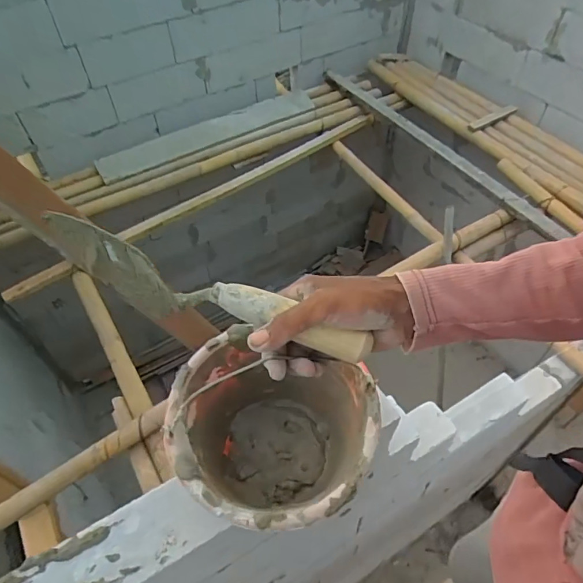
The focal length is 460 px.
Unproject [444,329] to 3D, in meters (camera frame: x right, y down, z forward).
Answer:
(0.127, 0.031, 0.382)

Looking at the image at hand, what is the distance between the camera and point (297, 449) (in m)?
0.65

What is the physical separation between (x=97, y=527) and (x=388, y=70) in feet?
8.19

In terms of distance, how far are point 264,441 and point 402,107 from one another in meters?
2.14

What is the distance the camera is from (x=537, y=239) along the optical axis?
6.148 feet

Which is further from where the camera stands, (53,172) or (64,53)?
(53,172)

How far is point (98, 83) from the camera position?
2.03 meters

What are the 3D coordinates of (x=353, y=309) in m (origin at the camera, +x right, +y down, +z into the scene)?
(0.048, 0.014, 0.359)

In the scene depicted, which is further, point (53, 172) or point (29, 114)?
point (53, 172)

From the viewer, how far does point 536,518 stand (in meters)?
0.44

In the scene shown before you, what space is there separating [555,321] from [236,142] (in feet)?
6.71

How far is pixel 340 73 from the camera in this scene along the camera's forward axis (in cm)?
268.3

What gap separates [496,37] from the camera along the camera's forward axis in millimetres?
2211

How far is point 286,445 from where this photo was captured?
0.66 metres

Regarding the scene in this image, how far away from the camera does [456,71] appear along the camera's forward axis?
2456 millimetres

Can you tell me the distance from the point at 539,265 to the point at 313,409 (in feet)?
1.34

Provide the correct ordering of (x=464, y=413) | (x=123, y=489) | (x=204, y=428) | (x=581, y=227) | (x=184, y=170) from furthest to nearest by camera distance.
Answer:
(x=123, y=489)
(x=184, y=170)
(x=581, y=227)
(x=464, y=413)
(x=204, y=428)

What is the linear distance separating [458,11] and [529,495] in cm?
246.8

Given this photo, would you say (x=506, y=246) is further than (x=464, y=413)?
Yes

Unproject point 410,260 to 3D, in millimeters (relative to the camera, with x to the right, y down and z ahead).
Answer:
(449, -119, 1747)

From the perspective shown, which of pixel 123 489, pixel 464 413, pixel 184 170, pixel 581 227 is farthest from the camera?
pixel 123 489

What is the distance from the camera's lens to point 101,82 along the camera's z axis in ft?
6.67

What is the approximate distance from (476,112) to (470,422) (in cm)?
154.2
